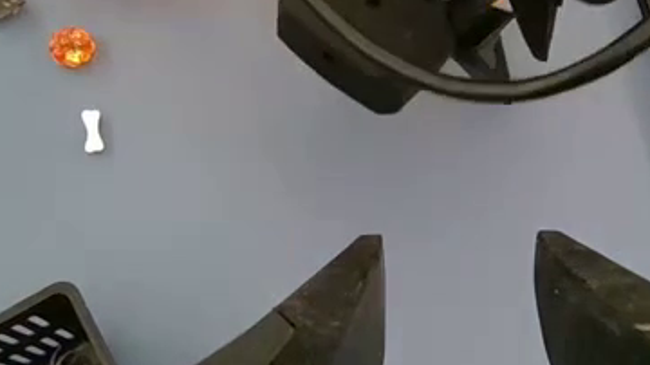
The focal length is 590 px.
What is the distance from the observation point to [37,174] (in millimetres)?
338

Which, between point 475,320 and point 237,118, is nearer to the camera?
point 475,320

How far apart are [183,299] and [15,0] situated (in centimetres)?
20.3

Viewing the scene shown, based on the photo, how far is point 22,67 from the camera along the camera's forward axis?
1.179 ft

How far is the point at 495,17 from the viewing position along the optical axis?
0.239 meters

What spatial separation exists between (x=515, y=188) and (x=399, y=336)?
109 millimetres

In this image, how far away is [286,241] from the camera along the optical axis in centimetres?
32.8

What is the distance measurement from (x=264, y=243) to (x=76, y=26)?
0.176 meters

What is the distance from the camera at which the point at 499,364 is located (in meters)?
0.306

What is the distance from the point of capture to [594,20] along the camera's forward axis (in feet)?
1.236

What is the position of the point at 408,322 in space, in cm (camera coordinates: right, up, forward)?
(4.5, -7.4, 31.3)

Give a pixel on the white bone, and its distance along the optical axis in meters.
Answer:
(92,131), 0.343 meters

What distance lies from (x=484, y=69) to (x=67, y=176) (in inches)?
9.04

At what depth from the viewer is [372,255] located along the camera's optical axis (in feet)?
0.310

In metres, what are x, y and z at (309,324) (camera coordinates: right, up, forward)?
(-0.002, -0.017, 0.072)

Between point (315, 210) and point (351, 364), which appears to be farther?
point (315, 210)

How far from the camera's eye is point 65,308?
0.274 m

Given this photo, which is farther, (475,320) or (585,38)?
(585,38)
